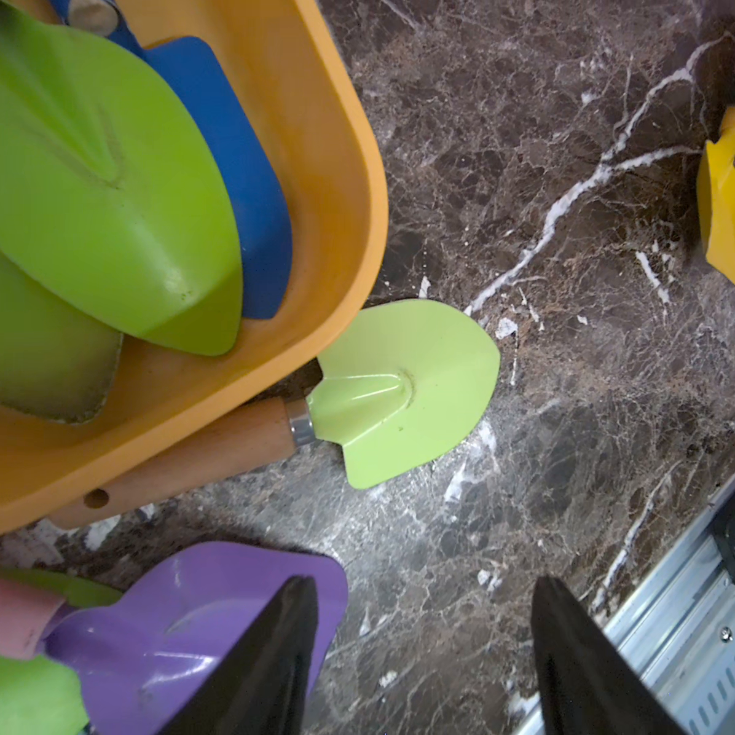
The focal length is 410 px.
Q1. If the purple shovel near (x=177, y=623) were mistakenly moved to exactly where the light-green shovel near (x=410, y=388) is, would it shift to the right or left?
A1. right

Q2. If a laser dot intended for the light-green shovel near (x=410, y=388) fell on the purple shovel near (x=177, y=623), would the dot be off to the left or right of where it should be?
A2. left

